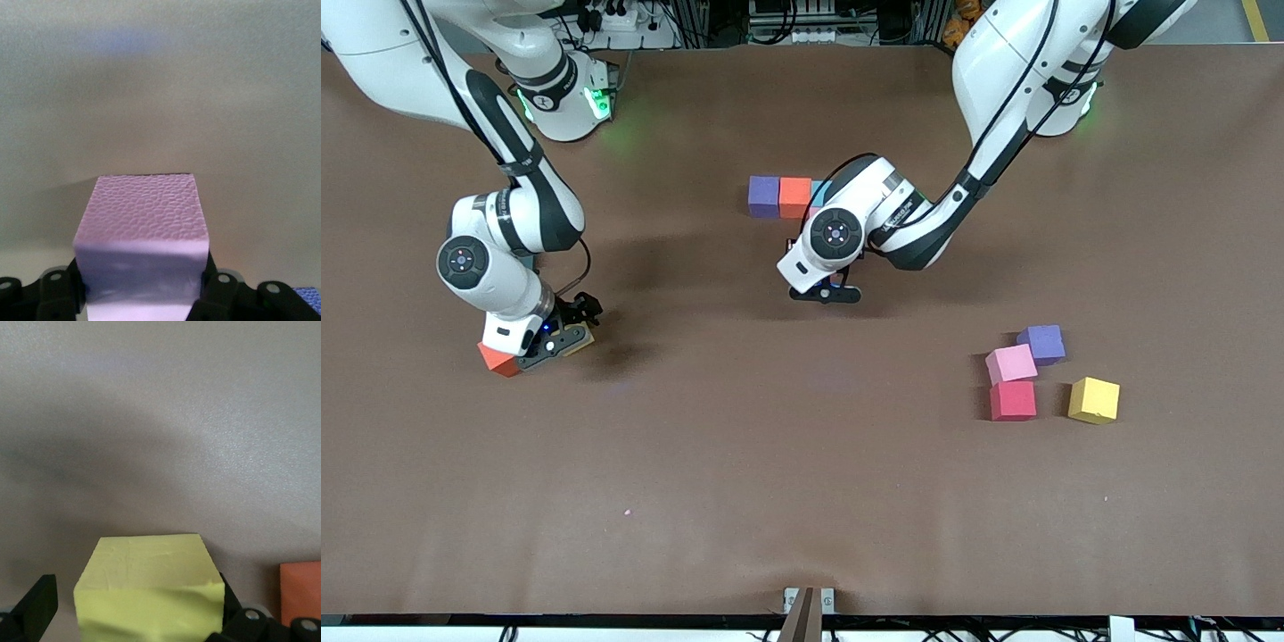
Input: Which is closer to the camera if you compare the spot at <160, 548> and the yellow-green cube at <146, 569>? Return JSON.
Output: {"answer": "yellow-green cube at <146, 569>"}
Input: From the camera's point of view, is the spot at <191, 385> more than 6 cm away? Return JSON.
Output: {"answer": true}
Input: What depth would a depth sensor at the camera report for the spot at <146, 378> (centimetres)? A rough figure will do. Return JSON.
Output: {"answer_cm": 15}
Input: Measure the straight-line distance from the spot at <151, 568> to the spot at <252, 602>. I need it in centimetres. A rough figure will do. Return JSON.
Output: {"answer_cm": 9}
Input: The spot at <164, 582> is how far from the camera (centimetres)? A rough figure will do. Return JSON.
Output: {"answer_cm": 11}
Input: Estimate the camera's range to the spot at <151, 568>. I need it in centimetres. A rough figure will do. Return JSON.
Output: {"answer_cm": 12}
